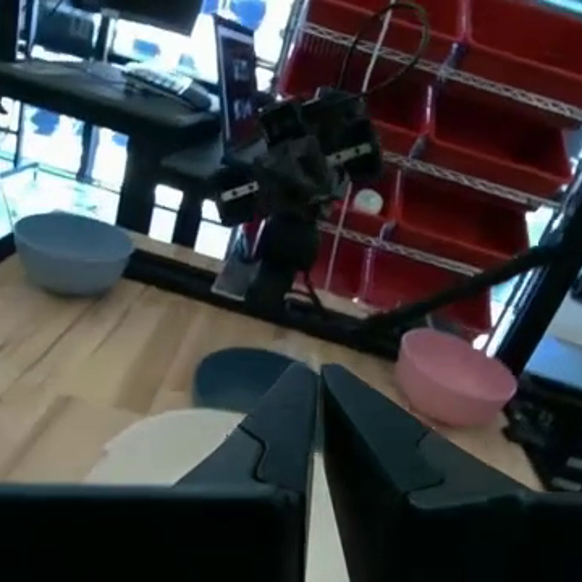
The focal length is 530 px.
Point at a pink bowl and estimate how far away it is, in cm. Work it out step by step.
Position in the image: (453, 390)
Edge pixels: (399, 358), (503, 403)
Apparent size = √((503 − 399)² + (403 − 358)²) = 113 px
Actual size ≈ 13.0 cm
Distance from the camera = focal length × actual size / apparent size = 530 × 13.0 / 113 = 61.0 cm
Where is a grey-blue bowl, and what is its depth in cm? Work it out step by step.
Position in the image: (86, 267)
Edge pixels: (16, 244), (125, 266)
Apparent size = √((125 − 16)² + (266 − 244)²) = 111 px
Actual size ≈ 13.0 cm
Distance from the camera = focal length × actual size / apparent size = 530 × 13.0 / 111 = 62.1 cm
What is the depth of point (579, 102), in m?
1.967
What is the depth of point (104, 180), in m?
3.597
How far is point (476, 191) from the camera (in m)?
2.114
